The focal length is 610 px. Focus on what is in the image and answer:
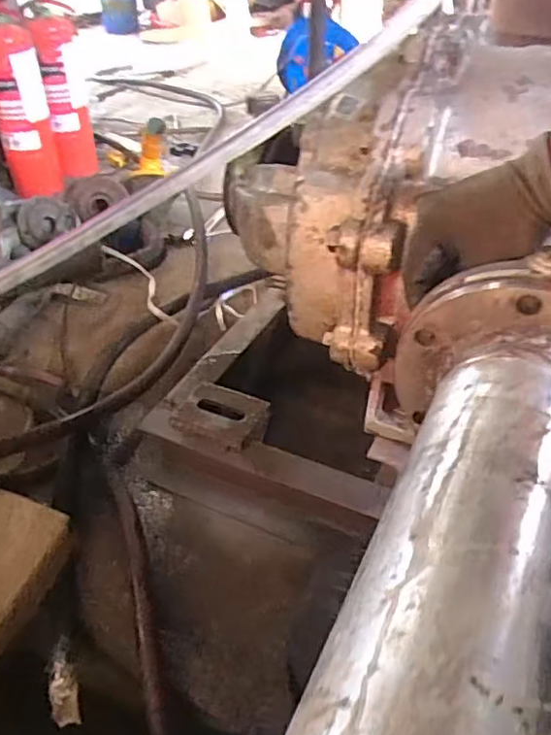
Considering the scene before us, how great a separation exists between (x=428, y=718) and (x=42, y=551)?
0.608m

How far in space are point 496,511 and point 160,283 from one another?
3.621 feet

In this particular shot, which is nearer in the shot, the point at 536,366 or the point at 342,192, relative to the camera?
the point at 536,366

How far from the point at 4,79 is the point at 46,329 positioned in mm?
637

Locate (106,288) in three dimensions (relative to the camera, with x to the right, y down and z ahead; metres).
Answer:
(-0.383, -0.178, 1.361)

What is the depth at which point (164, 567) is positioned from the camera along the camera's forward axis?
823mm

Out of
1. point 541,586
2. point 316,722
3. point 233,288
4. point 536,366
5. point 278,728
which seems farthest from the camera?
point 233,288

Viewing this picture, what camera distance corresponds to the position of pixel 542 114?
1.878ft

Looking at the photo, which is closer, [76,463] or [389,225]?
[389,225]

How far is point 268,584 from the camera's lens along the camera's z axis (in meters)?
0.809

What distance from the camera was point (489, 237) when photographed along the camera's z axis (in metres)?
0.483

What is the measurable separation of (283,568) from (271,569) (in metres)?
0.017

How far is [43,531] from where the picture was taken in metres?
0.755

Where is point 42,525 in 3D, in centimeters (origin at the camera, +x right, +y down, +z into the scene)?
(-29.2, 19.8, 75.7)

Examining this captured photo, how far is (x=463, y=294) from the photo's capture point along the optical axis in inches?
18.18

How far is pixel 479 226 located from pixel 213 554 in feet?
1.873

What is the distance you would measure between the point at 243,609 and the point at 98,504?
27.8cm

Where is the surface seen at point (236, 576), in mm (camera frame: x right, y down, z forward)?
(-53, 280, 817)

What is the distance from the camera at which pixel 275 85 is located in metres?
2.384

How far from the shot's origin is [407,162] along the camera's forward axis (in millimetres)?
575

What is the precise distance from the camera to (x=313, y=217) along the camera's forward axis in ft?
2.007

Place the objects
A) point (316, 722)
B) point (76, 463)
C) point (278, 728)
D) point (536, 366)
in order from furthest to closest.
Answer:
point (76, 463)
point (278, 728)
point (536, 366)
point (316, 722)

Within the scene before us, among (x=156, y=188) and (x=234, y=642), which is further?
(x=234, y=642)
